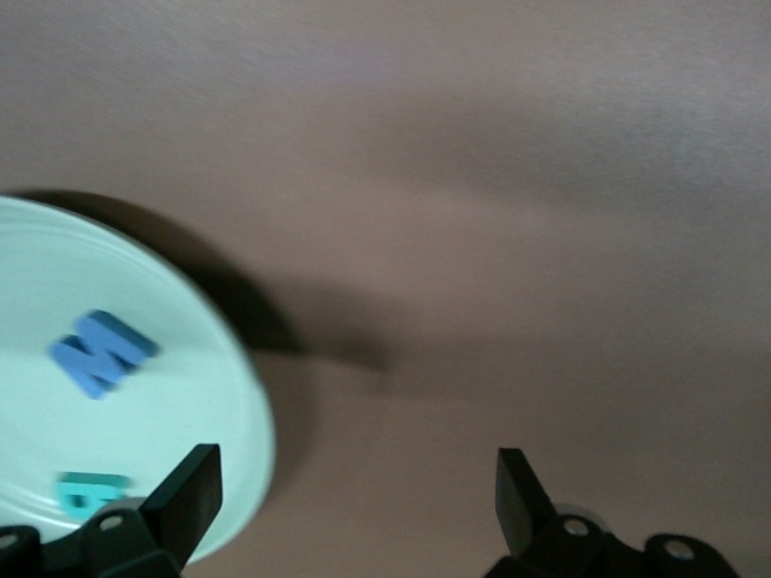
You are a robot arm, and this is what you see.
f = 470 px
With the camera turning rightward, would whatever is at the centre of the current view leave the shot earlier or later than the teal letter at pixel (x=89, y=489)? Later
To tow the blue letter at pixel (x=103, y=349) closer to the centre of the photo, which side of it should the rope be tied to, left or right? Right
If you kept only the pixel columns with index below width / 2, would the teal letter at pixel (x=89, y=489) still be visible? Yes
